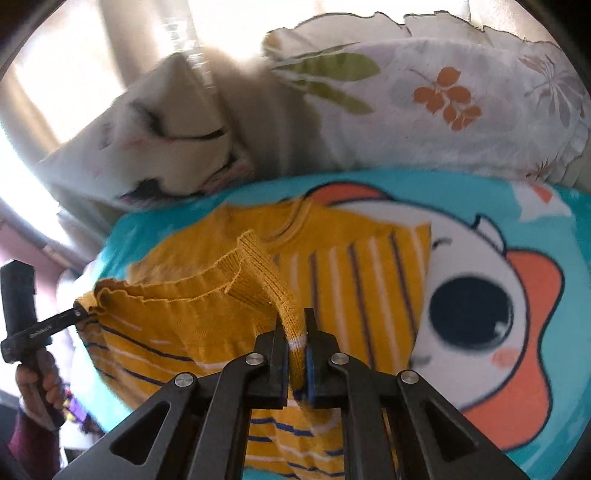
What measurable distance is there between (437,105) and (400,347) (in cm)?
24.8

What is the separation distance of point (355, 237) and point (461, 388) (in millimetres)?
204

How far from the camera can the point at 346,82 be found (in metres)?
0.182

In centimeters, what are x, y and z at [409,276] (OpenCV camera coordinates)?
(10.7, 2.2, 18.8)

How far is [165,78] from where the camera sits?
0.465ft

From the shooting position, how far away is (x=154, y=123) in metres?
0.185

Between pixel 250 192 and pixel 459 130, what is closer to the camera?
pixel 459 130

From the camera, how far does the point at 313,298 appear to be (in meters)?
0.213

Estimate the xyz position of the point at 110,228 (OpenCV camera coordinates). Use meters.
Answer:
(-0.515, -0.068, 0.489)

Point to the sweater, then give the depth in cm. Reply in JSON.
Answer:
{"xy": [355, 281], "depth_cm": 20.8}

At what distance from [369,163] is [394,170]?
38 millimetres

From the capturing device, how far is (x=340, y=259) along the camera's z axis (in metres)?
0.227

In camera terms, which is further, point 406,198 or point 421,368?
point 406,198

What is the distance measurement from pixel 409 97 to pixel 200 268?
0.334 meters

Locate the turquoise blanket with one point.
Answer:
(547, 236)

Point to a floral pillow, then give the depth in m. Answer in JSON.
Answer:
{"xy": [443, 96], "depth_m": 0.155}

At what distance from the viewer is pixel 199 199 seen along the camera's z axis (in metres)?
0.378

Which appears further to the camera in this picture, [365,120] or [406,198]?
[406,198]

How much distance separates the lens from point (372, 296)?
7.61 inches

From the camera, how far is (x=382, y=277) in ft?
0.649
